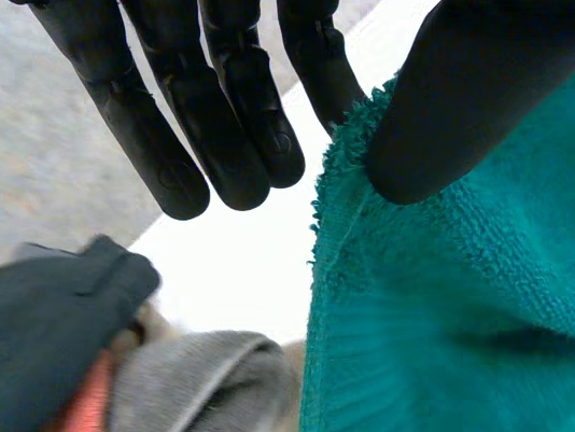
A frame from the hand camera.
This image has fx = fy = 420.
<question>I'm checking: the spot at pixel (102, 127) further than 40 centimetres from the camera? (yes/no)</question>
<answer>yes</answer>
<question>Please tell me the depth of the spot at pixel (420, 10) as seen from the camera. Round it.</question>
<answer>about 66 centimetres</answer>
<question>How far is the spot at pixel (420, 10) away from the spot at pixel (392, 55)? Round it.</question>
<answer>about 12 centimetres</answer>
<question>Compute the norm of the vector from the spot at pixel (102, 127) to the spot at pixel (347, 39). Round it.</question>
<answer>about 44 centimetres</answer>
<question>Please compare the spot at pixel (347, 39) and the spot at pixel (392, 55) and say which is nearer to the camera.</question>
<answer>the spot at pixel (392, 55)</answer>
